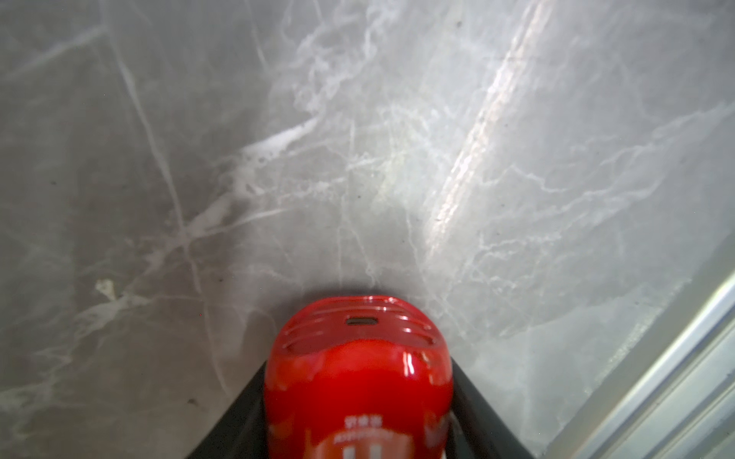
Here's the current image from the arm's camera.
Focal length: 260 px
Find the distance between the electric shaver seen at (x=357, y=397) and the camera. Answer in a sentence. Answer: The distance between the lens and the electric shaver seen at (x=357, y=397) is 64 mm.
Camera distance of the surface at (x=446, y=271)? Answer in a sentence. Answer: The picture puts the surface at (x=446, y=271) at a depth of 89 mm.
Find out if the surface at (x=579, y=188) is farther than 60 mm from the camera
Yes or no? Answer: Yes
